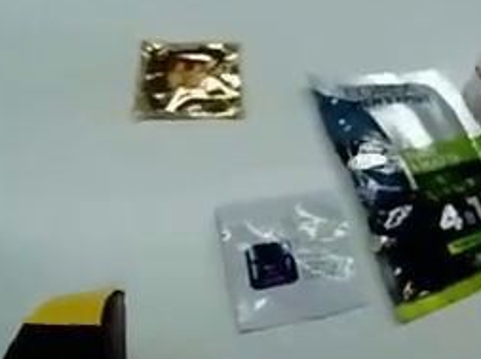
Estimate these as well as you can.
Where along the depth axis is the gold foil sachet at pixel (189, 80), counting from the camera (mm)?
237 millimetres.

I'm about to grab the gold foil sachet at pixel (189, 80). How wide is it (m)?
0.064 metres.

